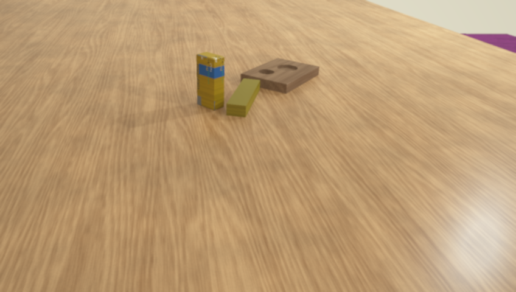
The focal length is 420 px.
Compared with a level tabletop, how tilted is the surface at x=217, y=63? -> Approx. 90°.
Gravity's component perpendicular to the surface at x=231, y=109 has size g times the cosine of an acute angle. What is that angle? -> Approx. 90°.
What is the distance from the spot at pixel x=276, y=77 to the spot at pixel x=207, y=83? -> Approx. 103 mm.
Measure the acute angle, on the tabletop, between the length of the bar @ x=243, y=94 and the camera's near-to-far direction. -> Approx. 9°.
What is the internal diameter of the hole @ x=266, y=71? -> Approx. 19 mm.
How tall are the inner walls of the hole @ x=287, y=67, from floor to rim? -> Approx. 4 mm.
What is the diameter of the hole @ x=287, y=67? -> Approx. 25 mm.
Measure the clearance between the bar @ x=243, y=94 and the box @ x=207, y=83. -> Approx. 7 mm.
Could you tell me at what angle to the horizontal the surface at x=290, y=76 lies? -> Approx. 0°.
